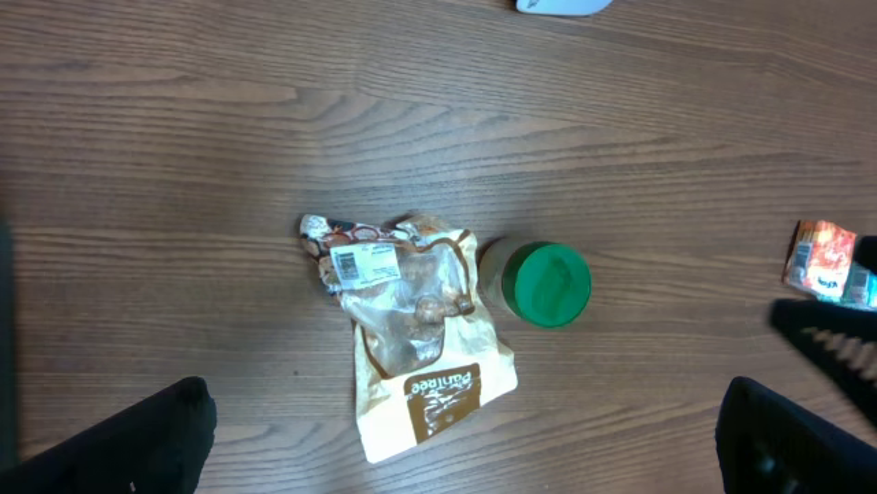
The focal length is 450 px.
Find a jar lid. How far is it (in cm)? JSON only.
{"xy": [546, 275], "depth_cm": 34.2}
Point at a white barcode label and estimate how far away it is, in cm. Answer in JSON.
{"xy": [366, 262], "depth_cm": 34.7}
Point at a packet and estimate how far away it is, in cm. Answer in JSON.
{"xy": [398, 272], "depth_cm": 35.4}
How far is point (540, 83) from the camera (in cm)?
41.5
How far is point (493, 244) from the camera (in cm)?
41.6
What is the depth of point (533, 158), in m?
0.42
